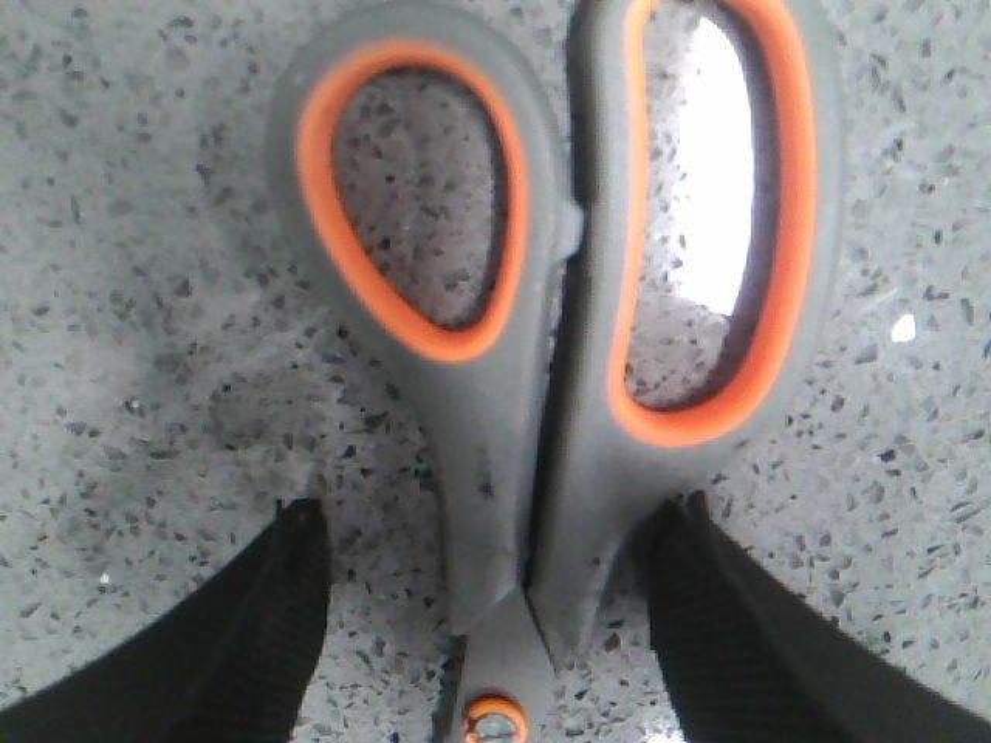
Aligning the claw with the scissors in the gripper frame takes 0.9 centimetres to the right and 1.4 centimetres up.
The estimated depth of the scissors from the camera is 11.6 centimetres.
